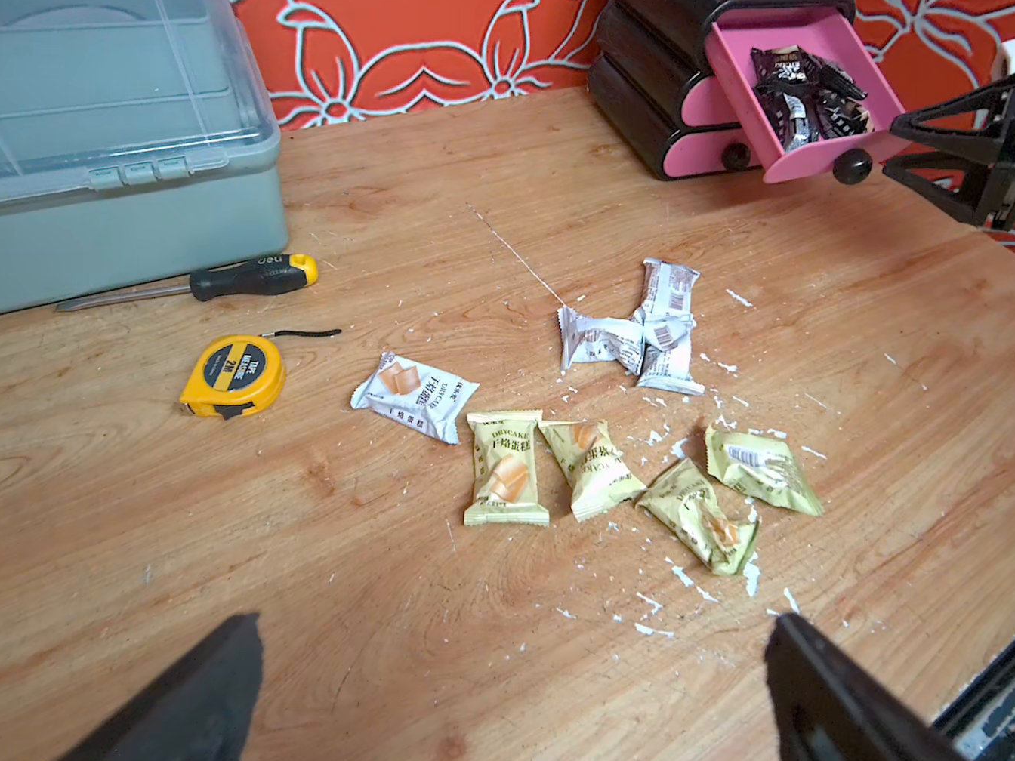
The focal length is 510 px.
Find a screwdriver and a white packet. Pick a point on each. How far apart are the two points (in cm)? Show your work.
Screwdriver: pixel (276, 274), depth ≈ 42.0 cm
White packet: pixel (421, 396), depth ≈ 36.6 cm
Offset in the image plane ≈ 15.8 cm
Depth offset = 42.0 − 36.6 = 5.4 cm
Distance = √(offset in the image plane² + depth offset²) = √(15.8² + 5.4²) = 16.7 cm
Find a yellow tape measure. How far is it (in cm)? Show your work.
Pixel: (236, 384)
Edge pixels: (187, 384), (283, 368)
Apparent size = √((283 − 187)² + (384 − 368)²) = 97 px
Real size ≈ 6.5 cm
Distance = focal length × real size ÷ apparent size = 510 × 6.5 ÷ 97 = 34.2 cm
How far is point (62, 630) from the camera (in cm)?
27.3
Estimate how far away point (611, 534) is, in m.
0.334
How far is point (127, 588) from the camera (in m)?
0.288
